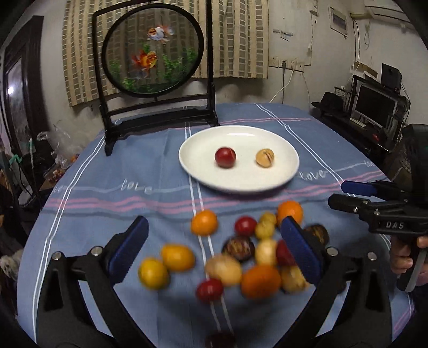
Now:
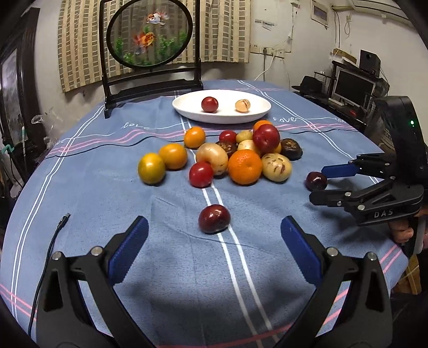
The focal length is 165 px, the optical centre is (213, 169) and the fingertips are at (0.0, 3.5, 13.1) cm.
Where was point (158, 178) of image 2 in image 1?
[161, 286]
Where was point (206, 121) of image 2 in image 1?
[219, 189]
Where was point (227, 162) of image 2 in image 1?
[240, 279]
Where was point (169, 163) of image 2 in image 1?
[174, 268]
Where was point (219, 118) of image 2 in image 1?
[235, 185]
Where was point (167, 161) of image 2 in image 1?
[171, 266]
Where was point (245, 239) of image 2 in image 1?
out of view
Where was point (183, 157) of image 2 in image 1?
[189, 265]
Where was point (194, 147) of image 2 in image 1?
[203, 234]
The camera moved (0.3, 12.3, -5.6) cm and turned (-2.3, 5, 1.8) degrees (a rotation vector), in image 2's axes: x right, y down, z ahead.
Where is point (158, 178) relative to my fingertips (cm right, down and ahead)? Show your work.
Match in image 1: (161, 286)
Lens distortion: too large to triangulate
Estimated depth: about 20.3 cm
Right of the camera: about -7.2 cm
Down from the camera: about 1.2 cm
Offset = (right, down, depth) - fingertips = (-7.2, 1.2, 20.3) - (0.0, 3.5, 13.1) = (-7.2, -2.3, 7.2) cm
Between the fingers? no
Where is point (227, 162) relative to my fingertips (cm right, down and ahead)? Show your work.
Match in image 1: (240, 279)
Lens distortion: too large to triangulate
Estimated depth: about 21.1 cm
Right of the camera = (x - centre x) * depth / focal length = (227 - 213) * 21.1 / 165 = 1.8 cm
Down from the camera = (y - centre y) * depth / focal length = (162 - 169) * 21.1 / 165 = -0.9 cm
Offset = (right, down, depth) - fingertips = (1.8, -0.9, 21.1) - (0.0, 3.5, 13.1) = (1.8, -4.4, 8.0) cm
Between the fingers? no
